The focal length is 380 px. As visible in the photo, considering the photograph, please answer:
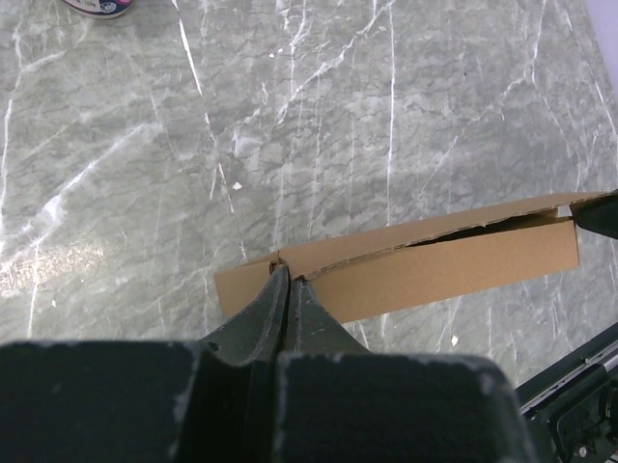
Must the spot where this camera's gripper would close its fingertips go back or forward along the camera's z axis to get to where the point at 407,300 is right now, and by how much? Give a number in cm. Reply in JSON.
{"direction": "forward", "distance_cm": 3.0}

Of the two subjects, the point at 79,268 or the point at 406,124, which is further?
the point at 406,124

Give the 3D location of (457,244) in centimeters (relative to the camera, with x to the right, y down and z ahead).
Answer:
(7.3, 0.5, 18.4)

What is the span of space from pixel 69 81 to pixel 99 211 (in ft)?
0.302

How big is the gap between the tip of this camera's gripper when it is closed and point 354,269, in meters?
0.031

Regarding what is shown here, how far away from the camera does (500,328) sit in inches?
15.01

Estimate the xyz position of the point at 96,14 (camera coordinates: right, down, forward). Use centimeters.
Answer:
(-14.7, -15.2, 25.9)

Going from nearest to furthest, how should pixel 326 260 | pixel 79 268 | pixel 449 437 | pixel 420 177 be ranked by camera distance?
pixel 449 437, pixel 326 260, pixel 79 268, pixel 420 177

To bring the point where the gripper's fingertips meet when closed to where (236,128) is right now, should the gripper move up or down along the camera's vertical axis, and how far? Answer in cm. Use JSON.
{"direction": "up", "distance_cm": 10.1}

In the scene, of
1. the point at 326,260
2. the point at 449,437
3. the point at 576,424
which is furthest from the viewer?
the point at 576,424

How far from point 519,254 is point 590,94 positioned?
18.46 inches

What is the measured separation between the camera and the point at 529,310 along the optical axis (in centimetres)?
40.3

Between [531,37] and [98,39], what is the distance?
0.502 metres

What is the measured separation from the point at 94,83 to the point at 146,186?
80mm

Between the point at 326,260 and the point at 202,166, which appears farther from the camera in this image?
the point at 202,166

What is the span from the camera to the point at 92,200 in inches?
9.80

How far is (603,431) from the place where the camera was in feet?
1.333

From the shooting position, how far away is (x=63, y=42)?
0.840ft

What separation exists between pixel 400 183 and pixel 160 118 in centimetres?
21.4

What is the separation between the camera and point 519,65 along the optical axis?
46.3cm

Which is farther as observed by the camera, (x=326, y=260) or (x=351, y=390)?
(x=326, y=260)

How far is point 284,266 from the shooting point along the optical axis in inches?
5.76

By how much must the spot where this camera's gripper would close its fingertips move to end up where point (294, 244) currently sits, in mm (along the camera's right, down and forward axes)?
(-5, -9, 154)

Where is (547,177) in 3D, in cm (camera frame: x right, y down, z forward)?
(28.8, -6.7, 45.0)

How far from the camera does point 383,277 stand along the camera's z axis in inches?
6.74

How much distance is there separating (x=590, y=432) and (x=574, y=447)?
0.099ft

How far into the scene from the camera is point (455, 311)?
1.183ft
